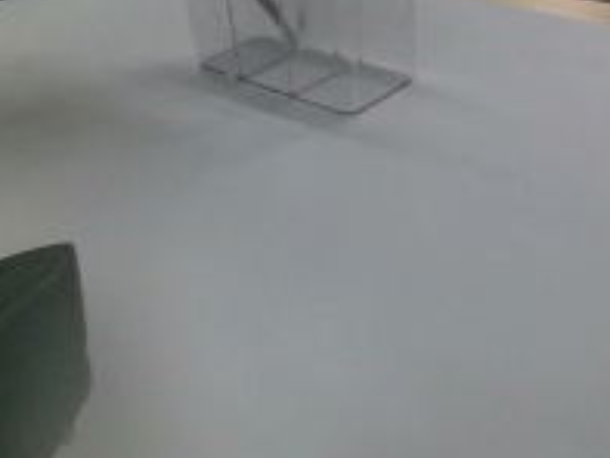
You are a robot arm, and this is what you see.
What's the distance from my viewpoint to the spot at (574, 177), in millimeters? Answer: Around 284 millimeters.
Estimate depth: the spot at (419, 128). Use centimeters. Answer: Around 33.3 centimeters.
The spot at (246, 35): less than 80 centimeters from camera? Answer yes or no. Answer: Yes.
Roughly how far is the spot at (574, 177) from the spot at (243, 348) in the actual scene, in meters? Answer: Around 0.162 meters.
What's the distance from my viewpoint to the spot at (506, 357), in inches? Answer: Around 8.2 inches.
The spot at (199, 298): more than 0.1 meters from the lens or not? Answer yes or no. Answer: Yes.
